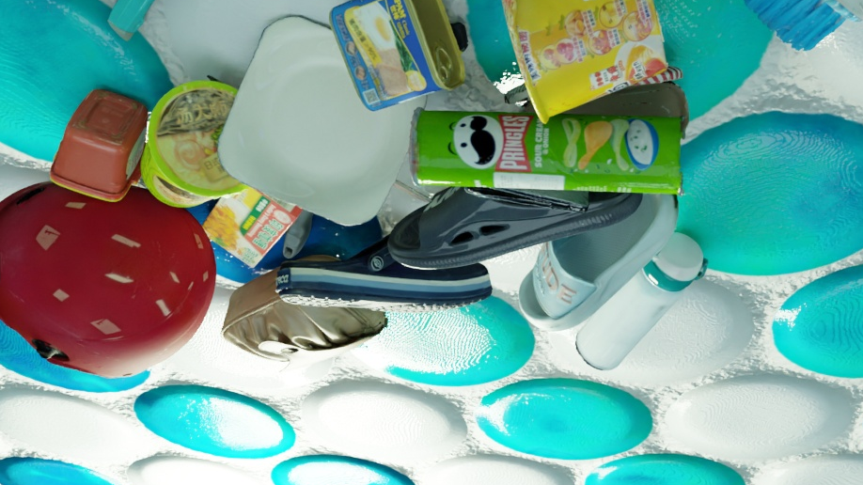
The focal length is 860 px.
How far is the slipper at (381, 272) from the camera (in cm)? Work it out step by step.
Edges: (277, 270), (492, 286)
Physical size across the view ≈ 24.6 cm
Size in pixels = √((492 − 277)² + (286 − 270)²) = 216 px
Distance = focal length × physical size ÷ size in pixels = 860 × 24.6 ÷ 216 = 97.9 cm
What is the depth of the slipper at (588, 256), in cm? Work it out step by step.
Edges: (536, 325), (674, 195)
Physical size across the view ≈ 20.5 cm
Size in pixels = √((674 − 536)² + (325 − 195)²) = 190 px
Distance = focal length × physical size ÷ size in pixels = 860 × 20.5 ÷ 190 = 92.8 cm
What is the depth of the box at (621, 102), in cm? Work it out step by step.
Edges: (503, 95), (688, 120)
Physical size across the view ≈ 17.0 cm
Size in pixels = √((688 − 503)² + (120 − 95)²) = 187 px
Distance = focal length × physical size ÷ size in pixels = 860 × 17.0 ÷ 187 = 78.2 cm
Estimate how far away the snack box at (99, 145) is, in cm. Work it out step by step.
Edges: (123, 95), (86, 196)
Physical size across the view ≈ 10.8 cm
Size in pixels = √((123 − 86)² + (196 − 95)²) = 108 px
Distance = focal length × physical size ÷ size in pixels = 860 × 10.8 ÷ 108 = 86.0 cm
